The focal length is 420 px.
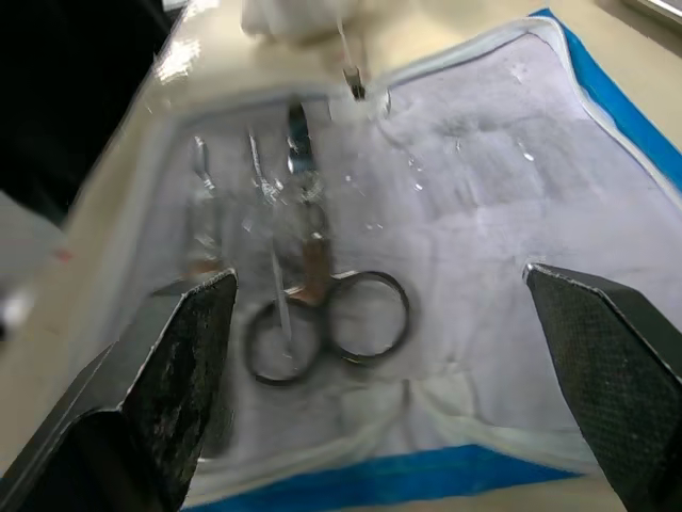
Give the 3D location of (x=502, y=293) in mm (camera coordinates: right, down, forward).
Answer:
(38, 10, 98)

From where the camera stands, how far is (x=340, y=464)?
8.4 cm

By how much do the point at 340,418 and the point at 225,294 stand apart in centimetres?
3.8

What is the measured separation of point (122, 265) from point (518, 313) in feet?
0.38

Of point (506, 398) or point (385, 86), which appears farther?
point (385, 86)

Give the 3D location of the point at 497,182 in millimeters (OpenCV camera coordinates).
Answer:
(45, -20, 118)

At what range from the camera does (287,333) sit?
10.6 cm

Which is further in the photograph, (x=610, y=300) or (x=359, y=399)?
(x=359, y=399)

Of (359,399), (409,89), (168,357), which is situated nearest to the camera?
(168,357)

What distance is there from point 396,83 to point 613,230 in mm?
98

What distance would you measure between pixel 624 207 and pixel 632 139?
26 mm

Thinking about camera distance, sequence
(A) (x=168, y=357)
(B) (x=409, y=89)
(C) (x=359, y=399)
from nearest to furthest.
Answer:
(A) (x=168, y=357) < (C) (x=359, y=399) < (B) (x=409, y=89)

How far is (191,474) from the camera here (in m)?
0.07

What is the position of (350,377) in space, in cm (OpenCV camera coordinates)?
(0.2, 2.9, 9.5)

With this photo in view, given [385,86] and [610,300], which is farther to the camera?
[385,86]

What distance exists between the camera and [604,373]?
70 mm

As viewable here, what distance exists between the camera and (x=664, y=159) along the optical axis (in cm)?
10.5

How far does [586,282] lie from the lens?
0.257ft

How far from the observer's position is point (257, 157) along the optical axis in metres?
0.15

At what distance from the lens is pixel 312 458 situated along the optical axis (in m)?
0.09

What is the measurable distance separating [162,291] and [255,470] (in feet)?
0.14

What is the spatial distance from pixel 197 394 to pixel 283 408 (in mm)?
27

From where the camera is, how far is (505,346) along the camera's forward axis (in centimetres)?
9.0
